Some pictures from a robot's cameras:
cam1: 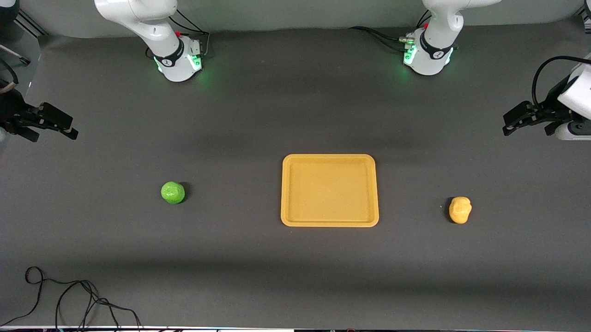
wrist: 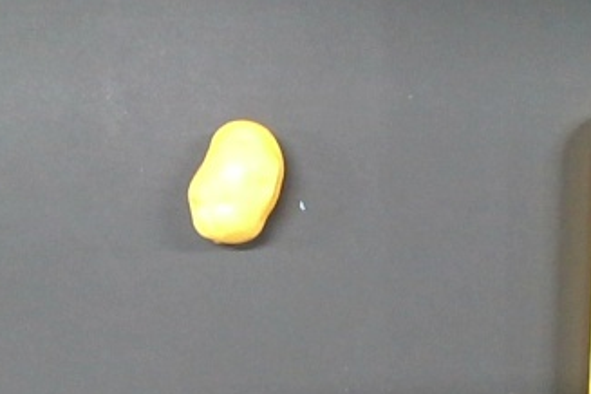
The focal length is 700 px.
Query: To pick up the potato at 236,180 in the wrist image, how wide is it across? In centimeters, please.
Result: 6.5 centimeters
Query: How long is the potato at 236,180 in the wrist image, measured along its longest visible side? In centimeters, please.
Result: 9.5 centimeters
